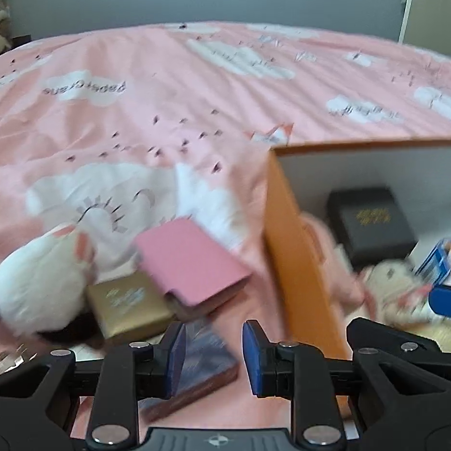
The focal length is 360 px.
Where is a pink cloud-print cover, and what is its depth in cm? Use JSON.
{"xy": [168, 91], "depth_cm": 61.1}
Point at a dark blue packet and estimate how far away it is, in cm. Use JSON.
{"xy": [204, 366], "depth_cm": 26.8}
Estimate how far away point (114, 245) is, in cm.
36.8
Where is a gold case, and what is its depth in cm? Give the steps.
Location: (127, 303)
Edges: (96, 319), (164, 298)
Size in pixels = sqrt((164 - 96)^2 + (319 - 298)^2) = 71 px
Real size: about 5.9 cm
Depth = focal length * real size / size in pixels = 360 * 5.9 / 71 = 29.9 cm
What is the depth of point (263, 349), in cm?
11.1
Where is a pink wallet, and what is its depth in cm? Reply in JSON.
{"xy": [189, 260], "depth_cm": 33.8}
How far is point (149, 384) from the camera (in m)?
0.097
